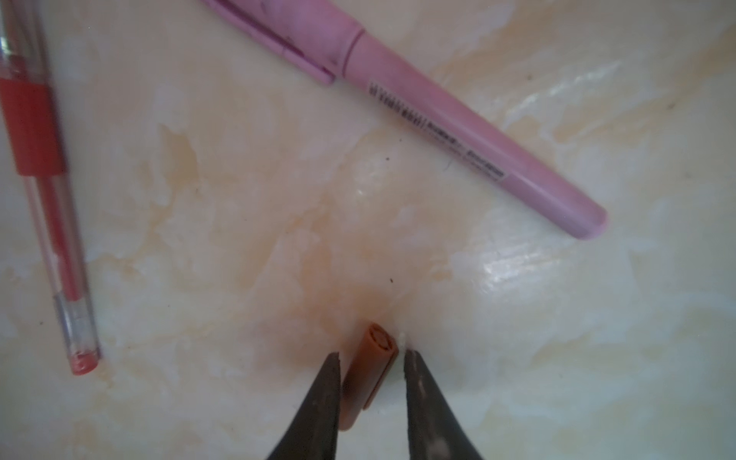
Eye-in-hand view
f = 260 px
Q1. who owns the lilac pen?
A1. can't tell from the photo

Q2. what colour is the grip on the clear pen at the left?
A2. red

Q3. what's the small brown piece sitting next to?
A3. the dark gripper fingers

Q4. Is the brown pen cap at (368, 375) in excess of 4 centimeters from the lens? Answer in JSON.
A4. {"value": true}

